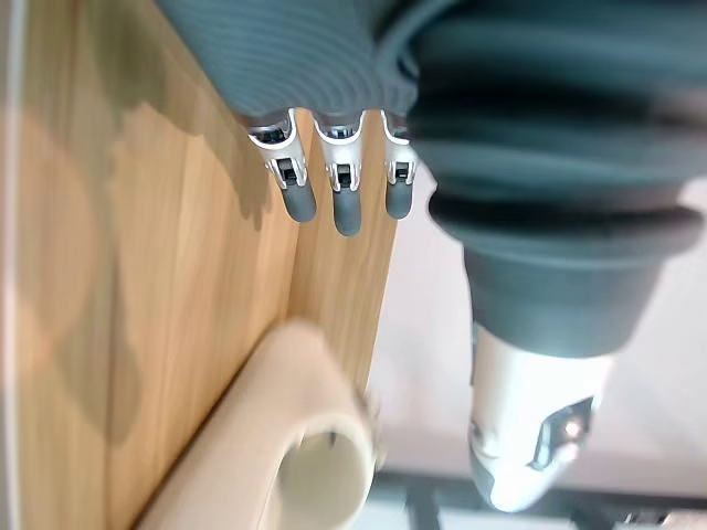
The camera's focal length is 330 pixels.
### What depth does the camera see the surface at (569, 95) at?
0.041 metres

### What depth does the camera see the surface at (588, 440) at?
0.396 metres

### What depth does the camera see the surface at (234, 80) at?
0.070 metres

### What depth does the camera see the surface at (91, 383) at?
0.068 metres

